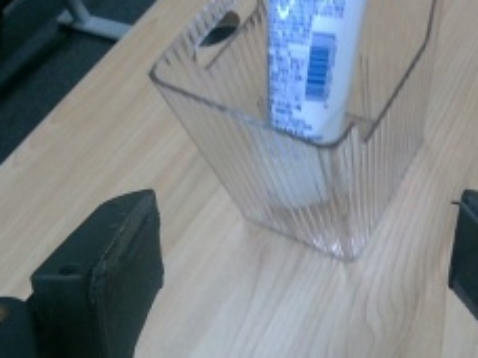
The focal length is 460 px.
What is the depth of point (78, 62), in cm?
154.3
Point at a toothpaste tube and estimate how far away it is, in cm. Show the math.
Position in the image: (319, 1)
Opposite edges: (271, 55), (355, 60)
Apparent size = √((355 − 271)² + (60 − 55)²) = 84 px
Physical size ≈ 4.2 cm
Depth = focal length × physical size / apparent size = 460 × 4.2 / 84 = 23.0 cm
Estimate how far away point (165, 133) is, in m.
0.343
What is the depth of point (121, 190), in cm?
32.4
